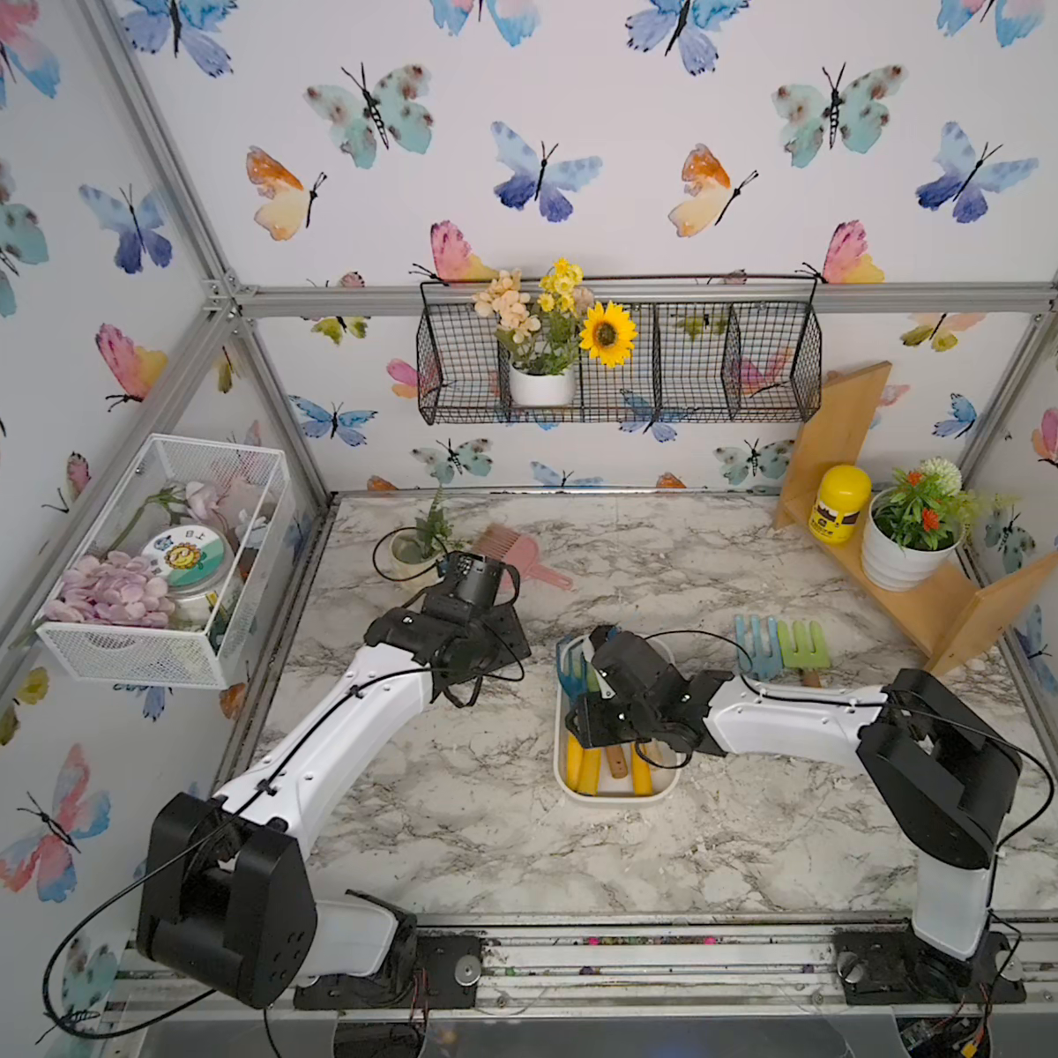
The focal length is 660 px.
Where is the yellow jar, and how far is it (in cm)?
(845, 488), 99.5 cm
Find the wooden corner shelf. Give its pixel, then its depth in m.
(941, 622), 0.956 m
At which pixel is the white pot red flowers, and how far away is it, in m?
(914, 522), 0.885 m
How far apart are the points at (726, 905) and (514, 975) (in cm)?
26.1
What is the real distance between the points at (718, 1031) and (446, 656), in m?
0.531
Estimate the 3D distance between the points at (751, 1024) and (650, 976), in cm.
11.8
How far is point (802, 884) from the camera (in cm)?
81.6
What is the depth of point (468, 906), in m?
0.801
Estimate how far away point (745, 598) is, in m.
1.091
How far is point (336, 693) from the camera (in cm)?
52.1
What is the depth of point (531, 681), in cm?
99.5
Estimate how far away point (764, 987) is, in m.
0.745
